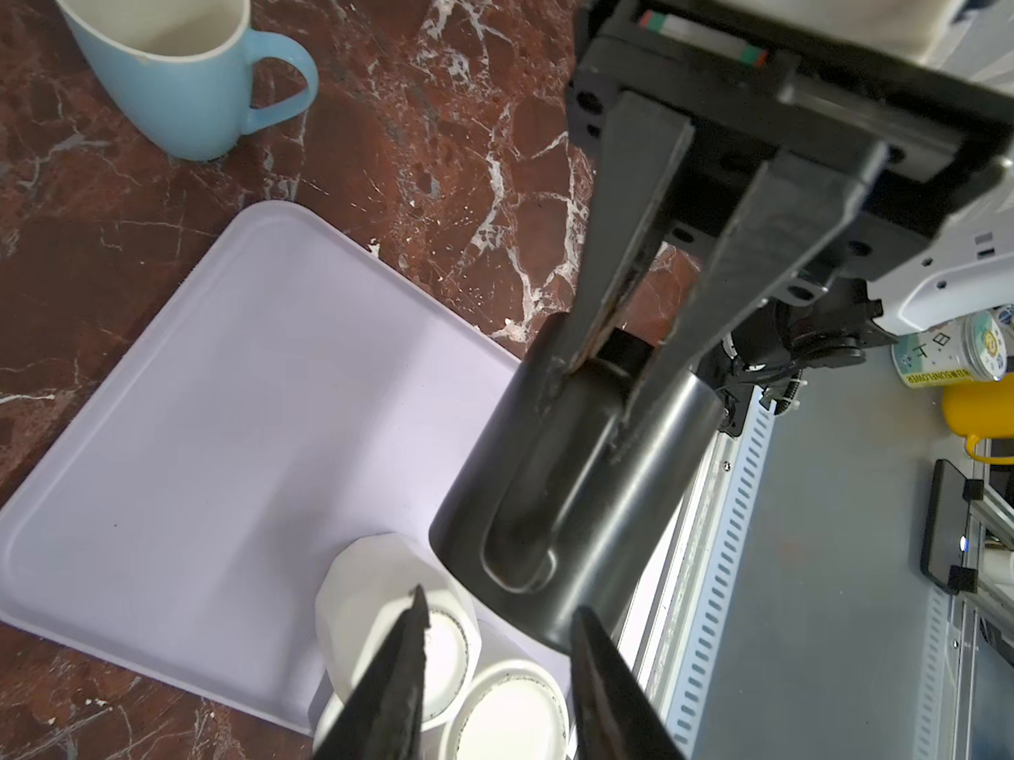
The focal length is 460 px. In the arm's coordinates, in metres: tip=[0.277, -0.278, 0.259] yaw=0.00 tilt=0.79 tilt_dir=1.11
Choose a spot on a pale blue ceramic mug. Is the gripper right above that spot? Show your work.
Pale blue ceramic mug: at (169, 61)
Where the gripper would land: (355, 527)
Error right in the picture ≈ -0.112 m
Error up in the picture ≈ 0.210 m
Picture right, in the arm's axes = (cos(yaw), sin(yaw)) = (cos(0.00), sin(0.00)) = (1.000, 0.000)
Picture up, in the arm's axes = (-sin(yaw), cos(yaw)) = (0.000, 1.000)
Move = error right × picture right + error up × picture up = -0.112 × (1.000, 0.000) + 0.210 × (0.000, 1.000) = (-0.112, 0.210) m
New position = tip + move = (0.277, -0.278) + (-0.112, 0.210) = (0.165, -0.068) m
Length of the move = √((-0.112)² + 0.210²) = 0.238 m
Lined up (within 0.02 m)? 0.238 ≥ 0.02, so no
